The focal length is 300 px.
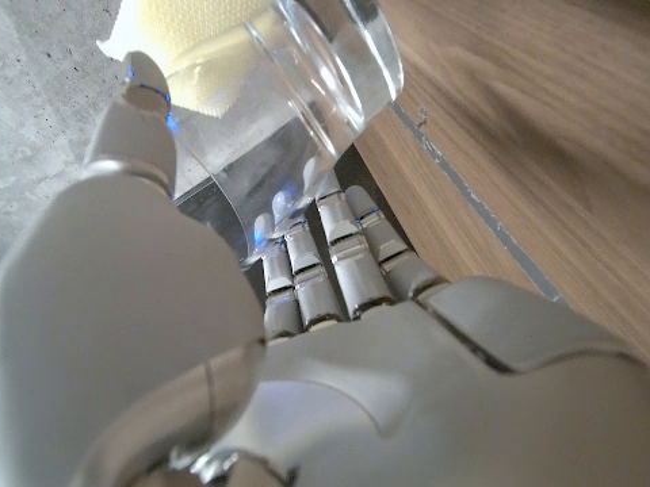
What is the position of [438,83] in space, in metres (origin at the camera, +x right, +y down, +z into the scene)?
(0.090, -0.122, 0.273)

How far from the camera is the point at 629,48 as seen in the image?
0.13 meters

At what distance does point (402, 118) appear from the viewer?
379 mm

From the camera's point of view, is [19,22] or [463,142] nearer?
[463,142]

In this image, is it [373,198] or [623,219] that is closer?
[623,219]

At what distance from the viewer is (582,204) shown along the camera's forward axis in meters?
0.18

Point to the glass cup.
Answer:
(327,65)

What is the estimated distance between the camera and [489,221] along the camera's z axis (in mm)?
280

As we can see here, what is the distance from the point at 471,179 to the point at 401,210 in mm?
269

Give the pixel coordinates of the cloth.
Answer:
[184,61]

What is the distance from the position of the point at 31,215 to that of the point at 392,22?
1.19 metres

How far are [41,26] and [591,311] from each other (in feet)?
3.26

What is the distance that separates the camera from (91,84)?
0.69 meters

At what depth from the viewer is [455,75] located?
0.799ft

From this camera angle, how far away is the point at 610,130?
0.15 metres

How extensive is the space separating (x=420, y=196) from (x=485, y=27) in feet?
0.78

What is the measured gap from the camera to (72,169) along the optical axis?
2.679 ft

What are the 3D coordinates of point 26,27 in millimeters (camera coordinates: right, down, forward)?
(-656, -439, 576)
